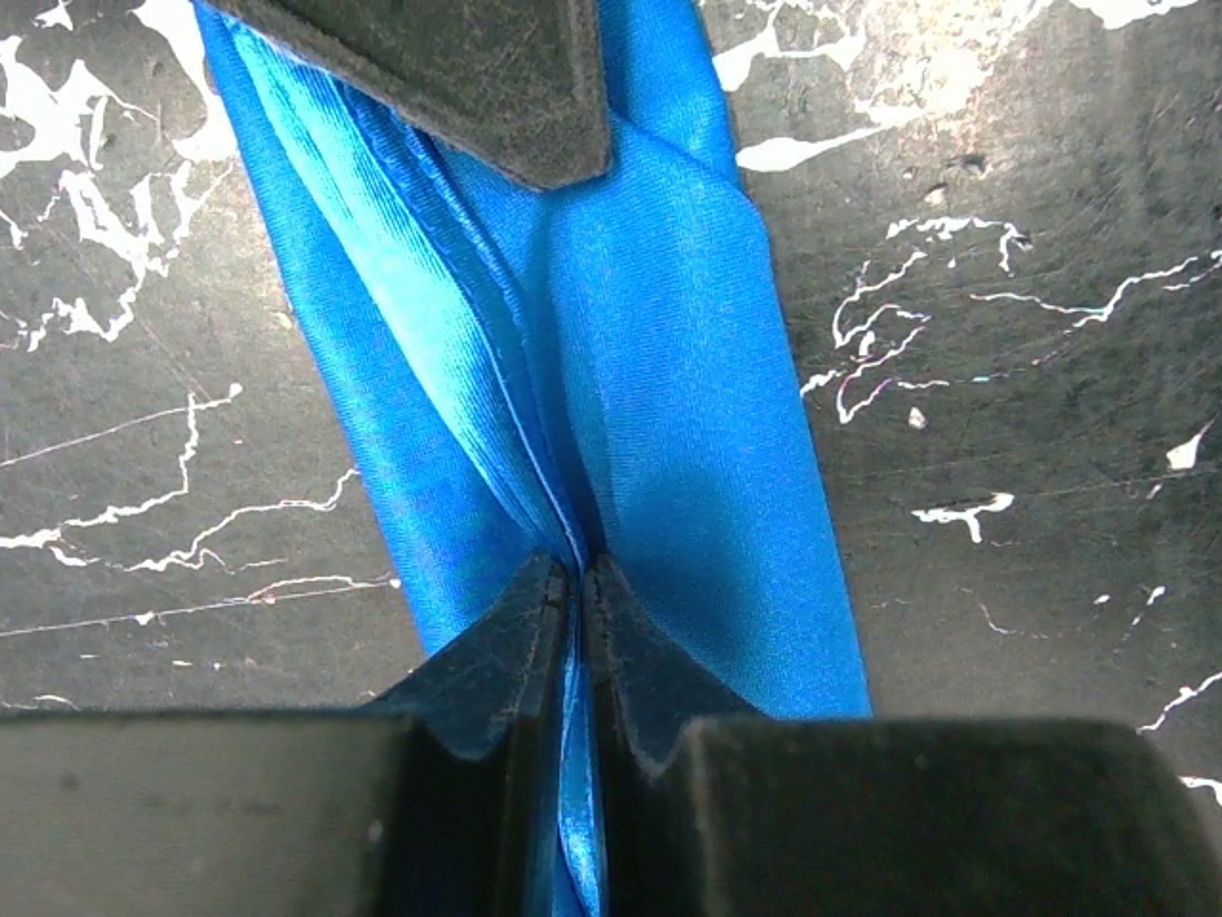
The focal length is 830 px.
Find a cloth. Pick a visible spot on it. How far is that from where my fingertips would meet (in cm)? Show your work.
Where the fingertips would meet: pixel (573, 564), depth ≈ 14.9 cm
Cloth: pixel (548, 335), depth ≈ 13.3 cm
Ahead = object depth - fingertip depth = 13.3 - 14.9 = -1.6 cm
Right of the fingertips ≈ -0.4 cm
Down from the fingertips ≈ -3.9 cm
Total distance = sqrt(ahead^2 + right^2 + down^2) = sqrt((-1.6)^2 + (-0.4)^2 + (-3.9)^2) = 4.2 cm
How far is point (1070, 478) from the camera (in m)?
0.14
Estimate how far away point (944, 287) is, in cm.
13.0
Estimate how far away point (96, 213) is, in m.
0.15
